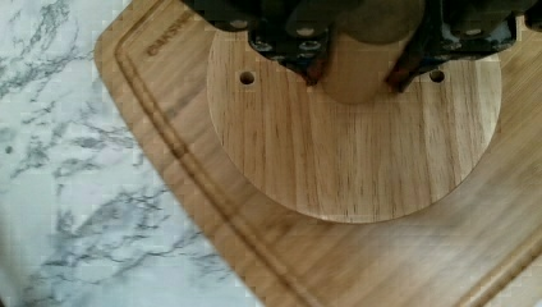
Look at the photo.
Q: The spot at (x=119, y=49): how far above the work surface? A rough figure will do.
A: Its height is 2 centimeters.
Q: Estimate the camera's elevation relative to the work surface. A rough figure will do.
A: It's 24 centimeters up.
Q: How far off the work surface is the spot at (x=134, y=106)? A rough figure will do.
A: It's 2 centimeters up.
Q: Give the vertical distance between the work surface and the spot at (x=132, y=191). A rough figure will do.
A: Its height is 0 centimeters.
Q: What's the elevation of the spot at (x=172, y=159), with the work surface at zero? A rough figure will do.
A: Its height is 2 centimeters.
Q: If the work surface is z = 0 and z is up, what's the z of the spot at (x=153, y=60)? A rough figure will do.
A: It's 2 centimeters up.
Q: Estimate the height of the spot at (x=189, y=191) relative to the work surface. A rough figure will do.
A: It's 2 centimeters up.
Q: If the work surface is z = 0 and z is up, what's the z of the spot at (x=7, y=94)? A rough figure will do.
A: Its height is 0 centimeters.
